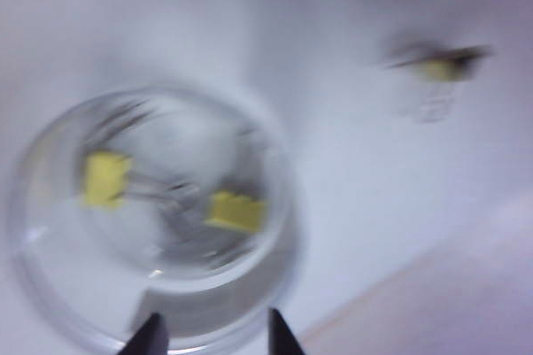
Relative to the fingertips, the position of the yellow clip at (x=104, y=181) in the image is higher.
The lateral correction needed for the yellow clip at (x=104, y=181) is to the left.
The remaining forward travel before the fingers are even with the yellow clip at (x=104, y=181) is 9.0 centimeters.
